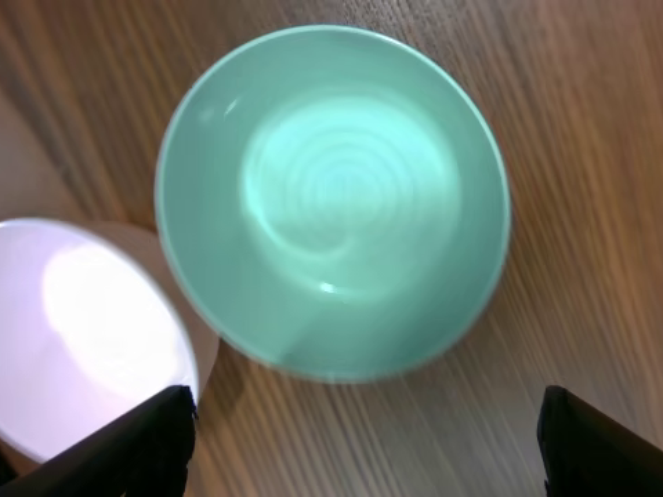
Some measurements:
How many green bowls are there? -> Just one
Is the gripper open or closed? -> The gripper is open.
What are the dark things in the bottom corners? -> They are the gripper's fingers.
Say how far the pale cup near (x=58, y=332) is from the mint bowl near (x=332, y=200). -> 16.7 cm
